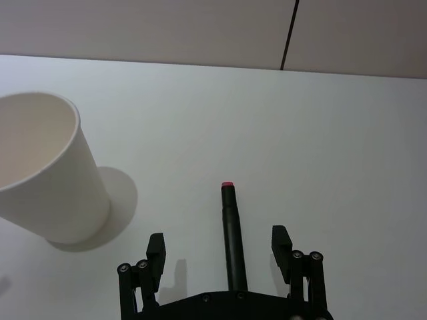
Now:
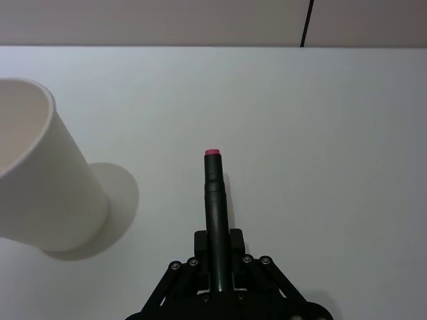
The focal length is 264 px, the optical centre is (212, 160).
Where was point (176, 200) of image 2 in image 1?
[170, 201]
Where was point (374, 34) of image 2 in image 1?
[342, 63]
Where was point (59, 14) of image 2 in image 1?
[63, 29]
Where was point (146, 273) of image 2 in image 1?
hidden
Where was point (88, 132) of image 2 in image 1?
[89, 139]
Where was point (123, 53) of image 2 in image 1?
[120, 68]
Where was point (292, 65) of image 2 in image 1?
[273, 86]
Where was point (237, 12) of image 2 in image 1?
[226, 38]
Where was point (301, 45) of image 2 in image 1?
[281, 68]
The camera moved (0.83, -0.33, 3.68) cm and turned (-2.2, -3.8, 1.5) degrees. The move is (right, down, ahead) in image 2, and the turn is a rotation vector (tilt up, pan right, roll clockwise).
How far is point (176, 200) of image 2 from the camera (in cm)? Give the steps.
In image 1: (170, 201)
Lens distortion: small
Corrected for the turn = (170, 201) rotated by (2.2, 3.8, -1.5) degrees = (189, 191)
Disparity in x = 189 − 176 = 13 px
Pixels from centre = 189 − 212 = -23 px
Depth = (focal length × move right − pixels from centre × move ahead) / disparity = (264 × 0.83 − (-23) × 3.68) / 13 = (219.12 − (-84.64)) / 13 = 303.76 / 13 = 23.4 cm
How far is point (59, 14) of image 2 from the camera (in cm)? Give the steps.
In image 1: (63, 29)
Lens distortion: small
Corrected for the turn = (63, 29) rotated by (2.2, 3.8, -1.5) degrees = (79, 25)
Disparity in x = 79 − 59 = 20 px
Pixels from centre = 79 − 212 = -133 px
Depth = (focal length × move right − pixels from centre × move ahead) / disparity = (264 × 0.83 − (-133) × 3.68) / 20 = (219.12 − (-489.44)) / 20 = 708.56 / 20 = 35.4 cm
